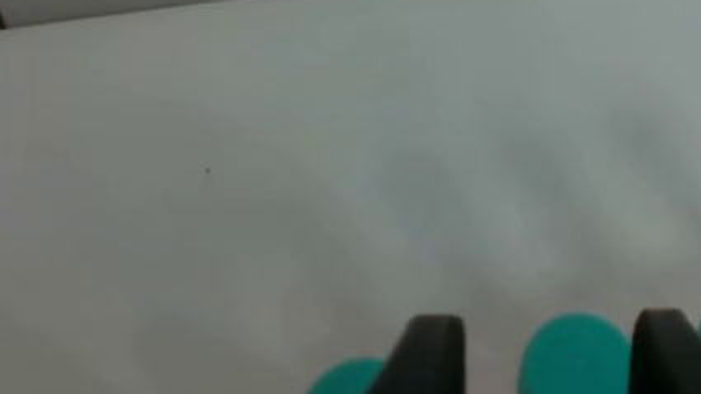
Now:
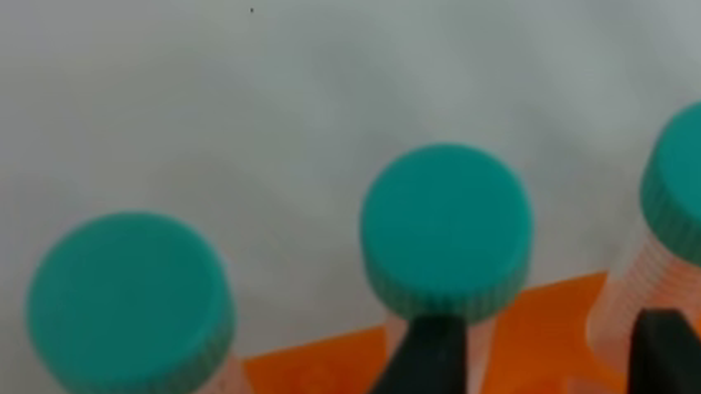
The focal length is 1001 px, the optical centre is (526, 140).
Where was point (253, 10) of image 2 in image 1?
[213, 173]
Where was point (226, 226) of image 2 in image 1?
[186, 376]
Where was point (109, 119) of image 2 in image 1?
[84, 279]
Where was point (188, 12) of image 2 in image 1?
[156, 177]
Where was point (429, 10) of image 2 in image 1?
[370, 169]
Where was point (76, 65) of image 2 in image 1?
[55, 229]
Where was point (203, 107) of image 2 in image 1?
[168, 266]
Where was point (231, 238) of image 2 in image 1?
[191, 386]
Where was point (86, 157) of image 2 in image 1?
[63, 315]
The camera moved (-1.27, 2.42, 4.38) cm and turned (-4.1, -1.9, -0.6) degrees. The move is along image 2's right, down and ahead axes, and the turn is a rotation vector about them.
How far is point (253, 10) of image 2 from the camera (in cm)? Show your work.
In image 1: (213, 173)
Lens distortion: small
With the camera's turn undone = (213, 173) rotated by (4.1, 1.9, 0.6) degrees = (249, 98)
Shift in y = 98 - 10 = 88 px
Pixels from centre = 98 - 140 = -42 px
Depth = (focal length * move down - pixels from centre * move ahead) / shift = (1001 * 2.42 - (-42) * 4.38) / 88 = (2422.42 - (-183.96)) / 88 = 2606.38 / 88 = 29.6 cm
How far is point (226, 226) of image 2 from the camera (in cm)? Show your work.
In image 1: (186, 376)
Lens distortion: small
With the camera's turn undone = (186, 376) rotated by (4.1, 1.9, 0.6) degrees = (225, 296)
Shift in y = 296 - 226 = 70 px
Pixels from centre = 296 - 140 = 156 px
Depth = (focal length * move down - pixels from centre * move ahead) / shift = (1001 * 2.42 - 156 * 4.38) / 70 = (2422.42 - 683.28) / 70 = 1739.14 / 70 = 24.8 cm
